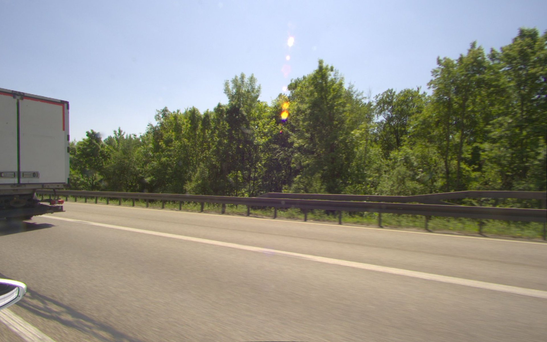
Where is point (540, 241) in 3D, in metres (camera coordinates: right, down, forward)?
(6.73, 1.58, 7.06)

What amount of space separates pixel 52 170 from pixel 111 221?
7.63ft

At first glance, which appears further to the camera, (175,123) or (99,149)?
(99,149)

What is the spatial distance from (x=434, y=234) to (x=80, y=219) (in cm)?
1162

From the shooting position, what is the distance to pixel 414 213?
27.1 feet

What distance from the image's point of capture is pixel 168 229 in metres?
8.21

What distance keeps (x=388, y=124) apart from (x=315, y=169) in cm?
3124

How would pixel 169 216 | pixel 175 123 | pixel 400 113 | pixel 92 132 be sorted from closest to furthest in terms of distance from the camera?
1. pixel 169 216
2. pixel 175 123
3. pixel 92 132
4. pixel 400 113

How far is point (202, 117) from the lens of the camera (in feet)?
78.3

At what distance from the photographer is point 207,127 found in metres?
24.7

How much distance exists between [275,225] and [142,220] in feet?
15.6

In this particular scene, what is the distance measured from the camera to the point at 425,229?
8.77 metres

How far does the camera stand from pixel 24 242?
648cm

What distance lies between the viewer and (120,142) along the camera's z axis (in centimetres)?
2832

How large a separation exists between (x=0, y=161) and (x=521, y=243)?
43.4 feet

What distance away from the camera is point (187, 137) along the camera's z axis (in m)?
25.4

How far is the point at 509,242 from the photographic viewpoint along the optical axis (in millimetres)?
6580

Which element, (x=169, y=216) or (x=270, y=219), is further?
(x=169, y=216)

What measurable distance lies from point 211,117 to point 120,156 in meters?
9.41

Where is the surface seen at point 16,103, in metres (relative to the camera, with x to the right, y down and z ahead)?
(-7.22, -1.97, 7.84)

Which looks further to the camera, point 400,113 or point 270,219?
point 400,113

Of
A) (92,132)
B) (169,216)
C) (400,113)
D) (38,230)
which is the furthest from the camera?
(400,113)

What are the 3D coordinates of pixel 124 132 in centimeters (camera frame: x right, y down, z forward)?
(-1526, -433, 2859)
